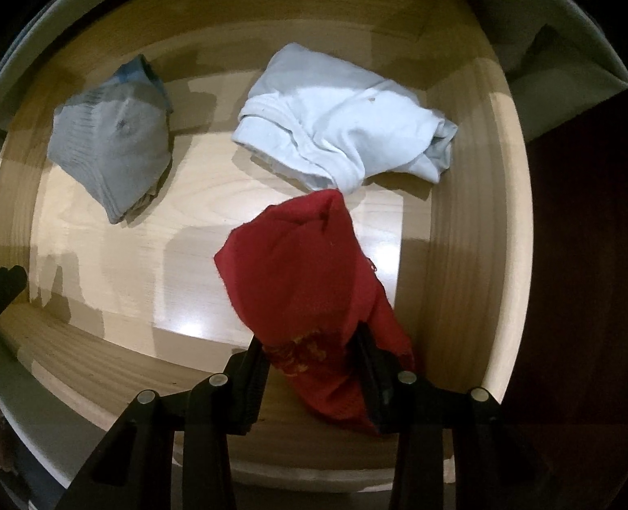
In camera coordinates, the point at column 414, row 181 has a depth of 13.1 cm.
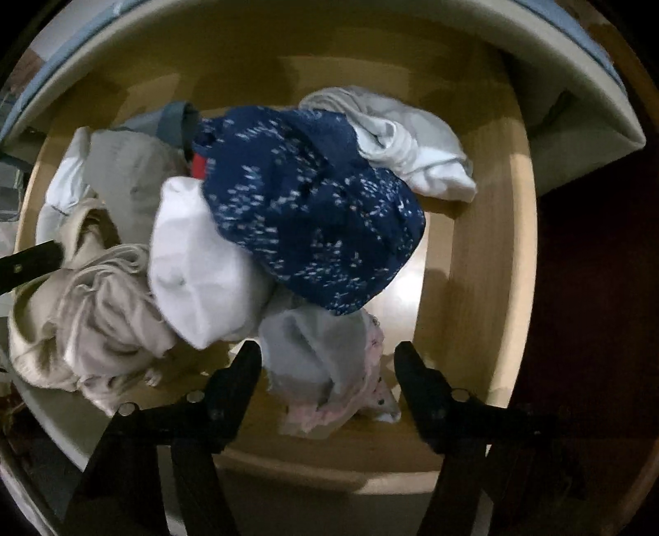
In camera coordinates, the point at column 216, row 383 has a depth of 7.1 cm.
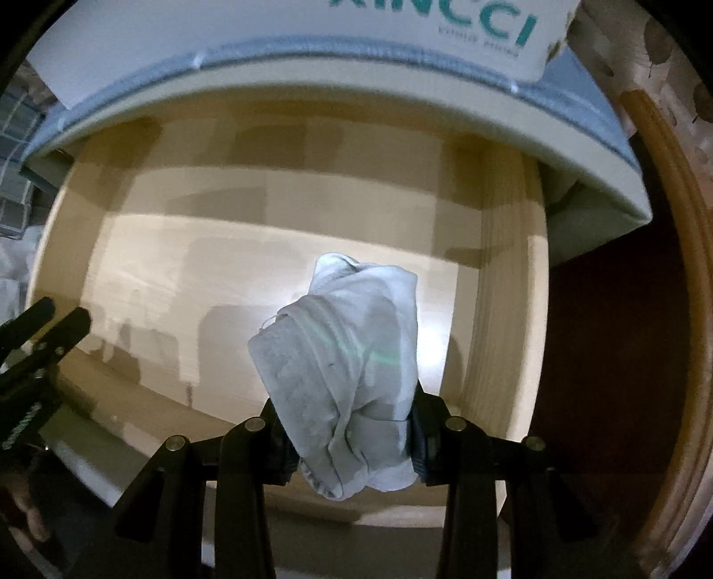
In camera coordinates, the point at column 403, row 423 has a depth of 8.6 cm.
